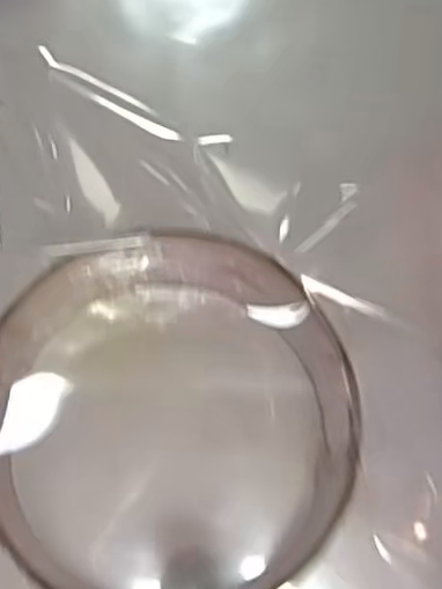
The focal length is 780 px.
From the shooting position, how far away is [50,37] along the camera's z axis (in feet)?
1.852

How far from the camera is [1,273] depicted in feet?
1.684

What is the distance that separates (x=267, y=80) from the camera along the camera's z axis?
63.7cm

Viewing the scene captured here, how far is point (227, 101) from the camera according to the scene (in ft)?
2.072

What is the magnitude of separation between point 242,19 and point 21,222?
255 mm

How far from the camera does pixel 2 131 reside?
0.507 metres

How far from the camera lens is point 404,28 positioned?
2.087 ft

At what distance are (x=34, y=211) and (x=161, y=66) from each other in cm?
17.2

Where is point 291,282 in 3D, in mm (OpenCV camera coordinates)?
(40, -8, 458)

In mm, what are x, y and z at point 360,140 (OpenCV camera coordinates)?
(115, -130, 653)

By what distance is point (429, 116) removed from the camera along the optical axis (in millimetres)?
643

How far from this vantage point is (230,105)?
63.3cm

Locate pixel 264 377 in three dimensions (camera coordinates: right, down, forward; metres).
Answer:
(0.030, 0.058, 0.573)

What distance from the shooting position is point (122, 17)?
59.8cm
